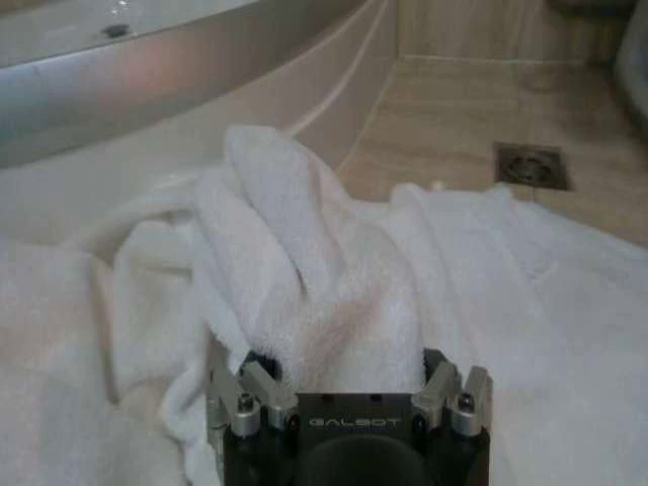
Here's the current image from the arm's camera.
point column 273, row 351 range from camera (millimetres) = 159
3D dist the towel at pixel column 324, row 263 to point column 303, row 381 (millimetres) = 47
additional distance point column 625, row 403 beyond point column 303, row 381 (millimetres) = 67
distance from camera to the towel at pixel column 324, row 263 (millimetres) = 176
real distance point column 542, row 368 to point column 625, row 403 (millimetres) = 51
